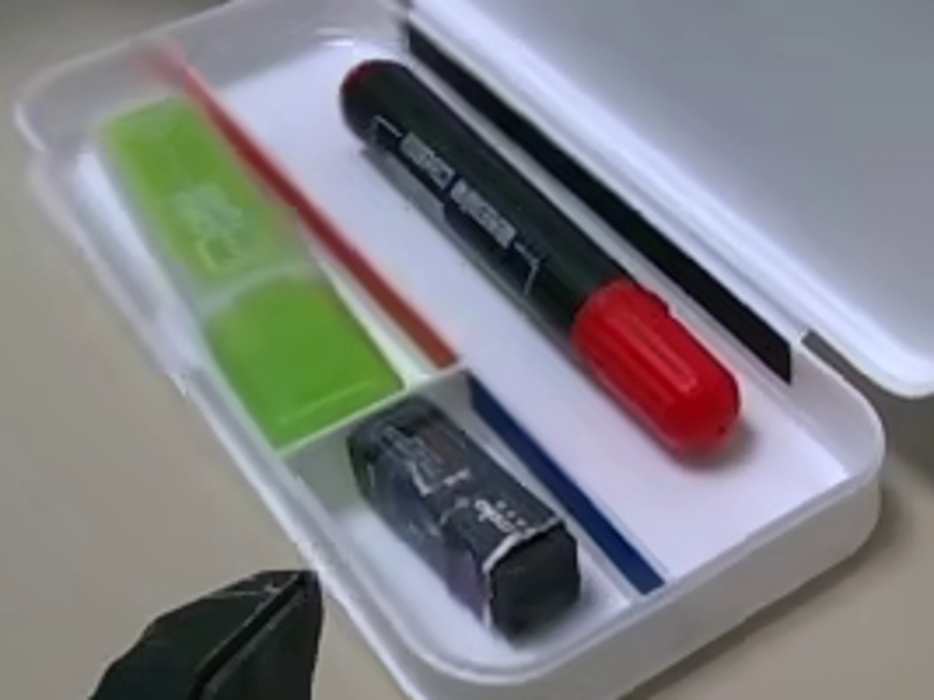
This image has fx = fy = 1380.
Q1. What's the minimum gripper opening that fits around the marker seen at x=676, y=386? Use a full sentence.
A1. The physical width of the marker seen at x=676, y=386 comes out to 0.7 inches.

